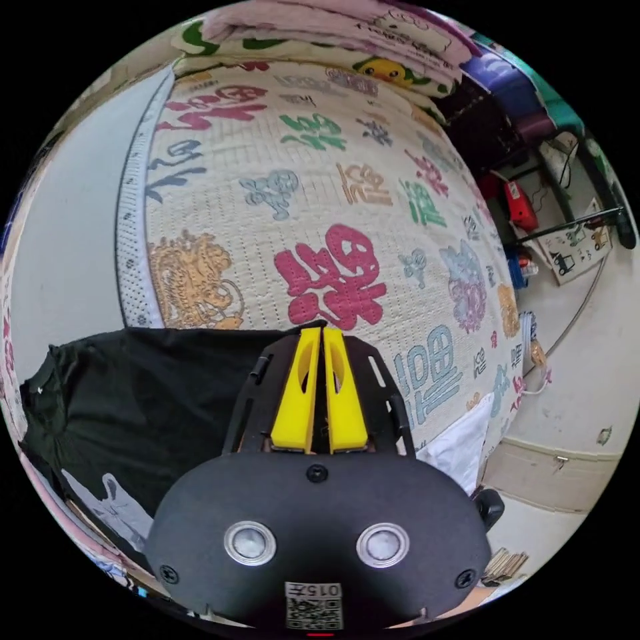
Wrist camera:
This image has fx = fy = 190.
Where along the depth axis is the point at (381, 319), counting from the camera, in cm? 31.7 cm
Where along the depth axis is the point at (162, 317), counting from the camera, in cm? 19.9 cm
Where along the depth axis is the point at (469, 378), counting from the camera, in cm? 42.8 cm
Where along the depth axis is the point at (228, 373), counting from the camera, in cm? 22.8 cm
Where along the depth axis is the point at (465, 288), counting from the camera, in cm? 41.8 cm
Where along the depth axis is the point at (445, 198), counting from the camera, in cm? 41.4 cm
